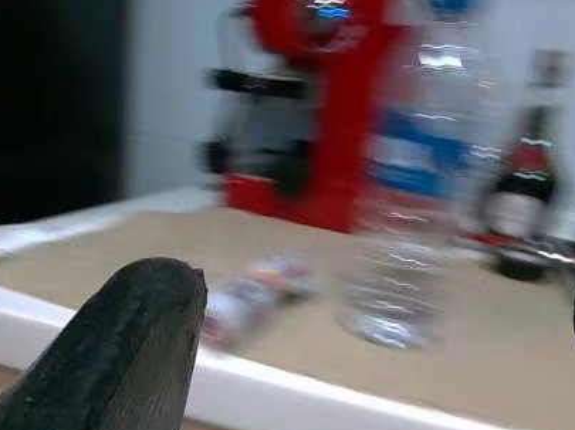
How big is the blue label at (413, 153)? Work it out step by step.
True size ≈ 5.3 cm
Endpoints: (372, 143), (461, 165)
Size in pixels = √((461 − 372)² + (165 − 143)²) = 92 px
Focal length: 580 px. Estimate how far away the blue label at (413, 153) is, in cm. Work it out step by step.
Depth = focal length × true size / size in pixels = 580 × 5.3 / 92 = 33.4 cm
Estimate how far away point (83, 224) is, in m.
0.515
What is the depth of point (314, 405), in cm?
29.9
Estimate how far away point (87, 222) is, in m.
0.528
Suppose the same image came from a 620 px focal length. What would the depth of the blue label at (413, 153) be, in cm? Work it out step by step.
Depth = focal length × true size / size in pixels = 620 × 5.3 / 92 = 35.7 cm
